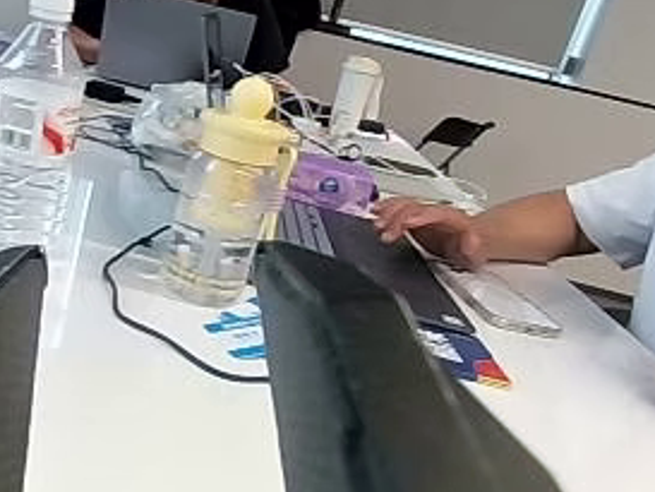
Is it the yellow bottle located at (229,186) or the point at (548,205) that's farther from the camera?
point at (548,205)

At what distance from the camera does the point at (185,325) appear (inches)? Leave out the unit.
23.9

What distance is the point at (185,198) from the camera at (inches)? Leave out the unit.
26.6

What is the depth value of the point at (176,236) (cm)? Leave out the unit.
67.9

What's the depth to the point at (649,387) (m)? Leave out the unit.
0.799

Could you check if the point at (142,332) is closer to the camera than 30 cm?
no

